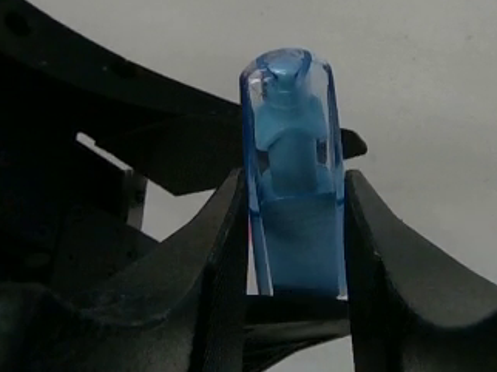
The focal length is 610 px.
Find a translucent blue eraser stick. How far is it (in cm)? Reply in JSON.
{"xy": [292, 130], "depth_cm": 13.2}
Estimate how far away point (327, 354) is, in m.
0.411
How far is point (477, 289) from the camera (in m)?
0.079
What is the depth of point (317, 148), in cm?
13.5
